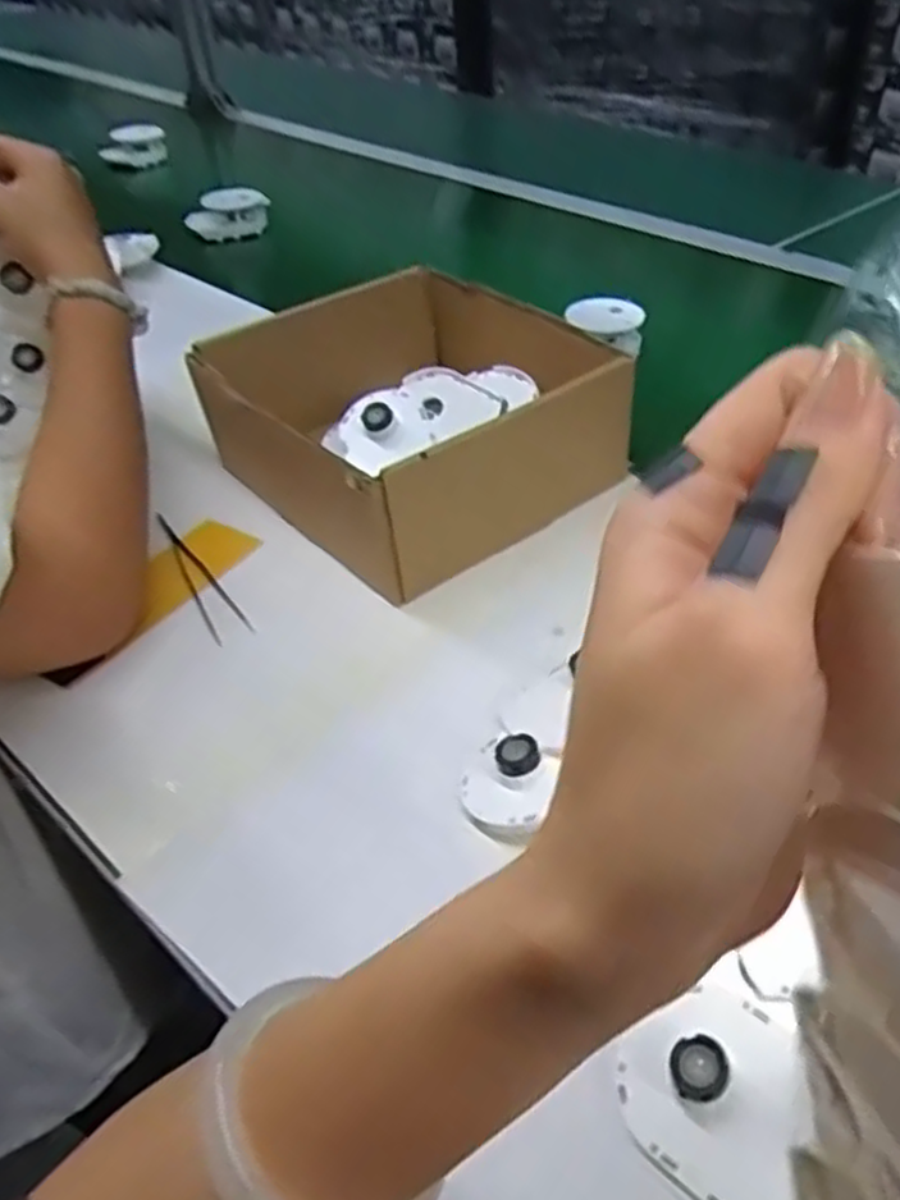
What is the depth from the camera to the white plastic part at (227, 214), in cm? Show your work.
Edges: (183, 220), (268, 210)
Real span across the view ≈ 9.3 cm
Apparent span = √((268 - 183)² + (220 - 210)²) = 86 px
Focal length ≈ 910 px
Depth = focal length × real span / apparent span = 910 × 9.3 / 86 = 98.4 cm
